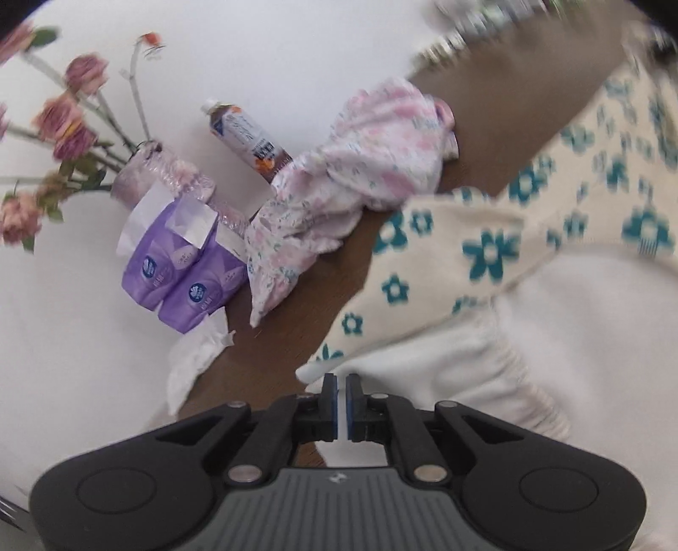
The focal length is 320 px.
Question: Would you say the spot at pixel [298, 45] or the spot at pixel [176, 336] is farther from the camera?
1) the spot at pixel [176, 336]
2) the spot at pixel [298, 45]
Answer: 1

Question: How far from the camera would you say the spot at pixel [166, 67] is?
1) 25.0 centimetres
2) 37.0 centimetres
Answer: 2

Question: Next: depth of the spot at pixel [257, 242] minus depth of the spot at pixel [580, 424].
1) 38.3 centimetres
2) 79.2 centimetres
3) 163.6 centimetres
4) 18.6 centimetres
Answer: 4

